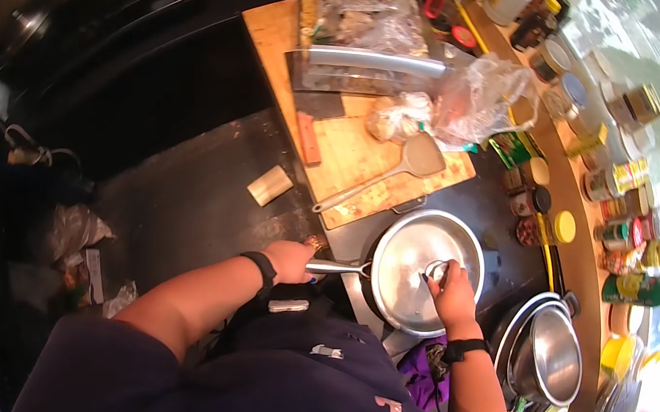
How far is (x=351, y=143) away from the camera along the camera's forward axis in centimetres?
65.2

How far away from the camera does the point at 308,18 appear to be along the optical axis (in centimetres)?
60.2

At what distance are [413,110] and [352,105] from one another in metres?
0.151

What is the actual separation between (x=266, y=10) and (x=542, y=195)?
0.856 meters

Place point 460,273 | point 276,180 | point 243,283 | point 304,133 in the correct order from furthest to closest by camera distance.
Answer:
point 276,180 → point 304,133 → point 460,273 → point 243,283

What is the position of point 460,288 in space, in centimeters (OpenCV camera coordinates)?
(23.3, 13.9, 47.3)

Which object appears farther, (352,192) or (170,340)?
(352,192)

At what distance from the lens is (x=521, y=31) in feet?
1.717

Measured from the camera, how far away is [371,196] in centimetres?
63.5

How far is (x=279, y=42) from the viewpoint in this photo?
2.209 feet

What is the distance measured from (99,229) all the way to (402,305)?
1442 millimetres

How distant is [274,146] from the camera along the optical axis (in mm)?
1375

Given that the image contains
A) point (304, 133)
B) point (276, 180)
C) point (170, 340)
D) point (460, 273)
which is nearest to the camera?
point (170, 340)

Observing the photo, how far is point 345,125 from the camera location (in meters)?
0.654

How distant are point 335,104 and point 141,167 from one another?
3.821 feet

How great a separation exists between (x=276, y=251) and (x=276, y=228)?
0.873 metres

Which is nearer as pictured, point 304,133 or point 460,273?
point 460,273

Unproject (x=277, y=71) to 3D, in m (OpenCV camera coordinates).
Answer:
(-0.119, -0.325, 0.654)

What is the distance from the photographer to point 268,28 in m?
0.675

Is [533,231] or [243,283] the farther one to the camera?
[533,231]

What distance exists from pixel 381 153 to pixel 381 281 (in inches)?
11.53

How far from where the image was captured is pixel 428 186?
2.175 feet

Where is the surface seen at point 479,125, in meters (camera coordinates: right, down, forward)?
(0.338, -0.185, 0.593)
